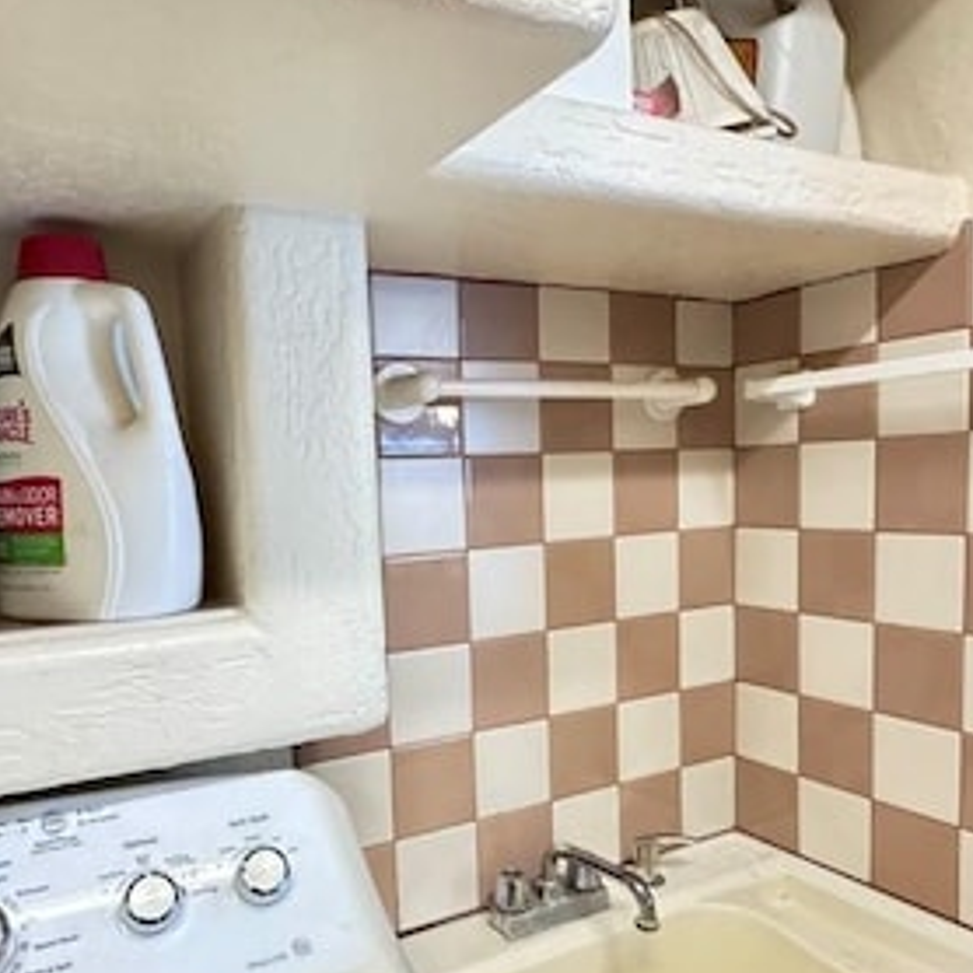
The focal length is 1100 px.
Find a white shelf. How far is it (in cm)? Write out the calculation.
Position in the image: (656, 211)
Edge pixels: (383, 204), (964, 218)
Size in pixels = √((964 − 383)² + (218 − 204)²) = 581 px
Actual size ≈ 49.3 cm
Distance from the camera = focal length × actual size / size in pixels = 1100 × 49.3 / 581 = 93.3 cm
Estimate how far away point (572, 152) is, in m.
0.83
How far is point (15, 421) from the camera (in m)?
0.80
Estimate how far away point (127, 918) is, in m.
0.74
